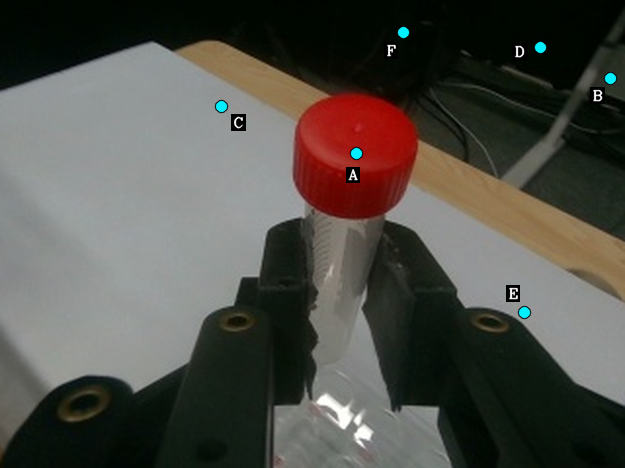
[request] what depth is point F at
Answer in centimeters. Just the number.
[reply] 145
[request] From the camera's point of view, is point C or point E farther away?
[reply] point C
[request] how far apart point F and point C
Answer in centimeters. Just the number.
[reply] 122
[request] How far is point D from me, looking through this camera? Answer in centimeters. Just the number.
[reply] 187
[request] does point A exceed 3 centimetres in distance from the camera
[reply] Yes.
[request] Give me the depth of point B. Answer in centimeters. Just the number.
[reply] 138
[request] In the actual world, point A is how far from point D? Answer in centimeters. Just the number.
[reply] 221
